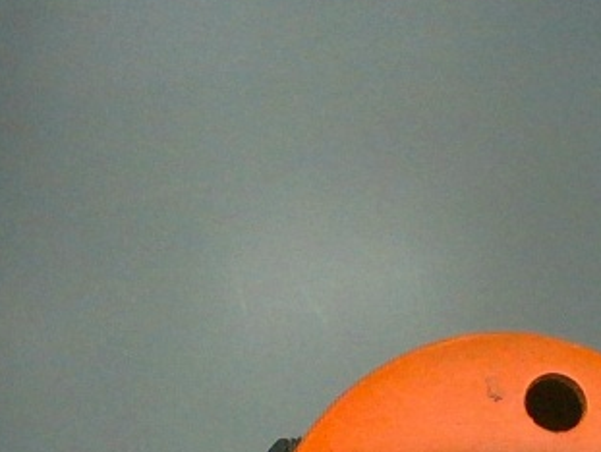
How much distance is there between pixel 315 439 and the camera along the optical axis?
76 millimetres

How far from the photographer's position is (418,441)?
7.2 cm

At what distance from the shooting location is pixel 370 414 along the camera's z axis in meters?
0.08

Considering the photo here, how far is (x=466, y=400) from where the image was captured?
0.07m

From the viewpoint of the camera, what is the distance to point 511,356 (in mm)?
74
